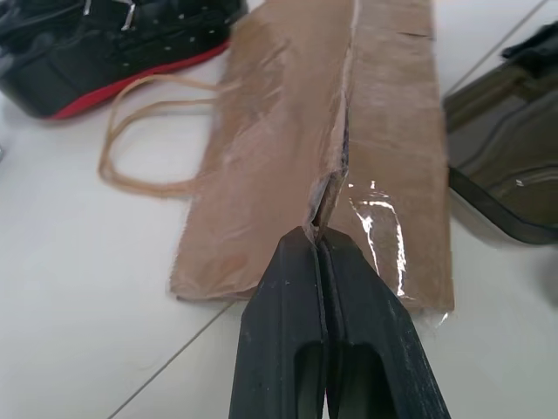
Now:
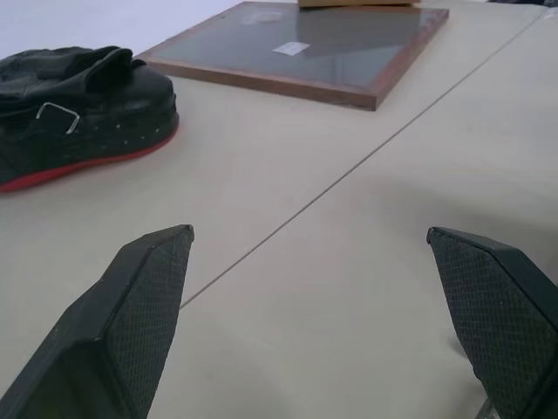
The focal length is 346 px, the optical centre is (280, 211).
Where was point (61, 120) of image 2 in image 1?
[114, 14]
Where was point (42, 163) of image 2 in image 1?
[101, 76]
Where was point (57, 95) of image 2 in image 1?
out of view
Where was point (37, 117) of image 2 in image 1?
[86, 12]
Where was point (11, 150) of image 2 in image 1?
[65, 62]
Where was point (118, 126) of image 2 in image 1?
[181, 16]
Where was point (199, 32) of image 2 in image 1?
out of view
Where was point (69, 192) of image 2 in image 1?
[135, 108]
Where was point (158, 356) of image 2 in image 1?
on the gripper
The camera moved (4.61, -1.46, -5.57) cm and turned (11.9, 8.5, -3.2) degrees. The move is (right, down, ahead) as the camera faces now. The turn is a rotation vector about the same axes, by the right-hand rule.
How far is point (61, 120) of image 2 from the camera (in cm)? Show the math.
In image 1: (114, 14)
Lens distortion: small
Without the rotation = (114, 14) rotated by (-11.9, -8.5, 3.2) degrees = (75, 79)
Parallax in y = 79 - 120 = -41 px
Pixels from centre = 79 - 211 = -132 px
Depth = (focal length · move down - pixels from centre · move ahead) / parallax = (346 · (-1.46) - (-132) · (-5.57)) / (-41) = (-505.16 - 735.24) / (-41) = -1240.4 / (-41) = 30.3 cm
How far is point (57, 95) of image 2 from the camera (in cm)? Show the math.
In image 1: out of view, so can't triangulate
Depth by eye ≈ 28.9 cm
